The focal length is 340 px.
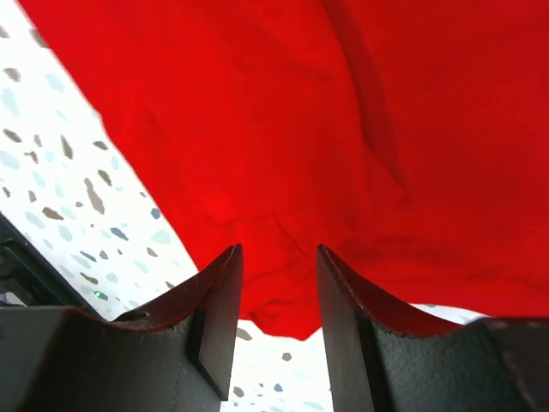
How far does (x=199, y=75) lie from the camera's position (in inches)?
6.34

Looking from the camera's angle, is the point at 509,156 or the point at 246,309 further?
the point at 246,309

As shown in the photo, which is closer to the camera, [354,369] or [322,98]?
[354,369]

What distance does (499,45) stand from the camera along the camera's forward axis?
12.3 cm

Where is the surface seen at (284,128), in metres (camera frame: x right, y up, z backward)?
(0.001, 0.040, -0.163)

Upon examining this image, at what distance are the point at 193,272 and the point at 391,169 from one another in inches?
6.73

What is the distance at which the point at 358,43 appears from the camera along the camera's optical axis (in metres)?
0.136

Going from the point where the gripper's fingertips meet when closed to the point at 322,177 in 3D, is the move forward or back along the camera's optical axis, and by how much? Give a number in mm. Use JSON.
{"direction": "forward", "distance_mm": 22}

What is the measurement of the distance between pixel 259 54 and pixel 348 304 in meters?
0.116

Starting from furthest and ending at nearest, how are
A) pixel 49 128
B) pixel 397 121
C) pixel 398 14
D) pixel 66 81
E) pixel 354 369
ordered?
pixel 49 128
pixel 66 81
pixel 397 121
pixel 398 14
pixel 354 369

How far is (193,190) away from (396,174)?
117mm

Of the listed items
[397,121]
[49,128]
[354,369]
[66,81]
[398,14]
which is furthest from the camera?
[49,128]

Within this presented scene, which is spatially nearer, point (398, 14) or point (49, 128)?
point (398, 14)

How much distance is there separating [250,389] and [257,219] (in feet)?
0.750

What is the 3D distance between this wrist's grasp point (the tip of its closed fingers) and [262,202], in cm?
4.8

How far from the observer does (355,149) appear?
0.526ft

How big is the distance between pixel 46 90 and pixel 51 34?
4.0 centimetres

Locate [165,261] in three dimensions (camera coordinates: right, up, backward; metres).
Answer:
(-0.091, -0.039, -0.265)

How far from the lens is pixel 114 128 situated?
195mm

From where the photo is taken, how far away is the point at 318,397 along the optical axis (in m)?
0.311

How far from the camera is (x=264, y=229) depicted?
0.662ft

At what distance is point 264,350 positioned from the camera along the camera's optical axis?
0.293m

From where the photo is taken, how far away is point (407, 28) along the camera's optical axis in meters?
0.129

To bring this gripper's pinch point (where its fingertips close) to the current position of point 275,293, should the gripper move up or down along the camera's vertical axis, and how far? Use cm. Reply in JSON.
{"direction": "down", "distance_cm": 3.8}

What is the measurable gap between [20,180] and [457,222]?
0.312m

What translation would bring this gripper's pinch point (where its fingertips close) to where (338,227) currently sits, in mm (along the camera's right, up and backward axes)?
(33, 9, -36)

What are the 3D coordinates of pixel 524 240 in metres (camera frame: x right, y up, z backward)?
(0.117, -0.014, -0.161)
